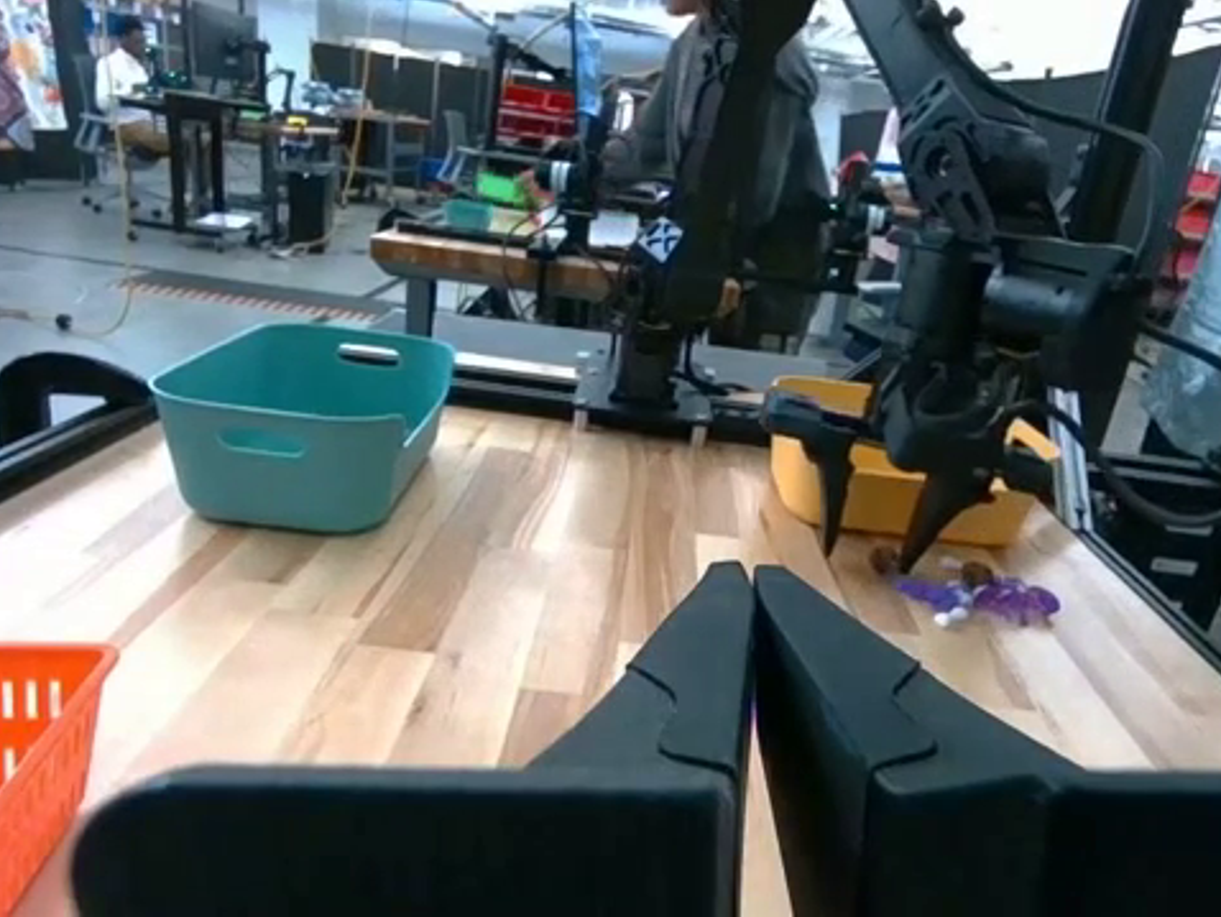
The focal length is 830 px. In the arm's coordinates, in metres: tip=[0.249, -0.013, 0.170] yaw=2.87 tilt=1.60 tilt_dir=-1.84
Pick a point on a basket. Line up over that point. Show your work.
Basket: at (300, 422)
Spot straight below the gripper: below the image
Offset right in the image: about -0.214 m
Offset up in the image: about 0.347 m
Image right, in the arm's axes = (cos(yaw), sin(yaw)) = (cos(2.87), sin(2.87)) = (-0.963, 0.268)
Image up, in the arm's axes = (-sin(yaw), cos(yaw)) = (-0.268, -0.963)
Move = offset right * image right + offset up * image up = -0.214 * (-0.963, 0.268) + 0.347 * (-0.268, -0.963) = (0.113, -0.392) m
Goal = tip + move = (0.249, -0.013) + (0.113, -0.392) = (0.362, -0.405) m
Length of the move = sqrt(0.113^2 + (-0.392)^2) = 0.408 m
Lined up to begin with (within 0.02 m)? 0.408 >= 0.02, so no
